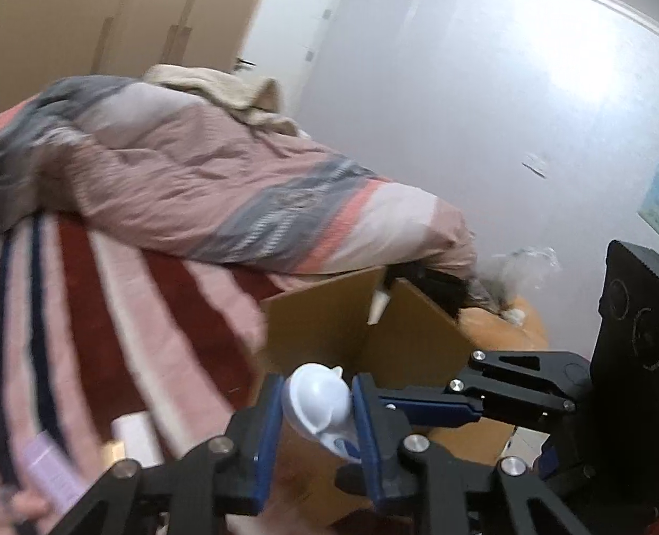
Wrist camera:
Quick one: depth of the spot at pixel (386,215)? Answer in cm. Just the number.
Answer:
65.0
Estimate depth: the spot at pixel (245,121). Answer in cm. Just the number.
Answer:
84.9
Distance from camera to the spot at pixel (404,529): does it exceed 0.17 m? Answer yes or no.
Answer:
Yes.
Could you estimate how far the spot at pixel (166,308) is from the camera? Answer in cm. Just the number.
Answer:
42.6
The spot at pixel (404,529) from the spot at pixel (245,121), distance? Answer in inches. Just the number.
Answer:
38.2
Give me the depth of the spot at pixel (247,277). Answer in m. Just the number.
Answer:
0.557
